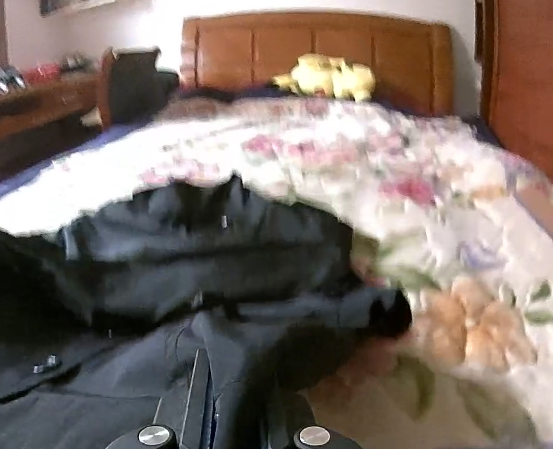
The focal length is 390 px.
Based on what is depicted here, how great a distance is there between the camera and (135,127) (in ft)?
4.474

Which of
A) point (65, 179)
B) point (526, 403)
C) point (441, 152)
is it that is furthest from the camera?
point (441, 152)

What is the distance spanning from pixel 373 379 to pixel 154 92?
1.718 metres

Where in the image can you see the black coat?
[135,349]

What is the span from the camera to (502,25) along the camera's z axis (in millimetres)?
1227

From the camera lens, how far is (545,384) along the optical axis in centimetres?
27.5

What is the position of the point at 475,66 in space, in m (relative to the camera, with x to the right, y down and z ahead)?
(1.049, -0.838, 1.727)

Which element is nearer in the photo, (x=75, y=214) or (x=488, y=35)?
(x=75, y=214)

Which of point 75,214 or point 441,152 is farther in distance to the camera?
point 441,152

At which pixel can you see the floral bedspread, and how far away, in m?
(454, 237), 0.558 m

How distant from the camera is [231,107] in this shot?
63.98 inches

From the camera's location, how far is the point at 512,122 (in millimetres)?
1236

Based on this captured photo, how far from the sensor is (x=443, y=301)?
0.405m

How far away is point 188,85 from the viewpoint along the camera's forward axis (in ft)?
6.311

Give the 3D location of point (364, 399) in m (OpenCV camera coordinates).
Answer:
(0.071, 0.133, 0.276)

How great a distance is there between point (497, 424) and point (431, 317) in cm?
15.0

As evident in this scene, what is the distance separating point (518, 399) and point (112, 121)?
1521 millimetres

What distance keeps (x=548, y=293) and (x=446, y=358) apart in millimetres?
223

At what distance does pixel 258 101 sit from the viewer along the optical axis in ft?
5.416
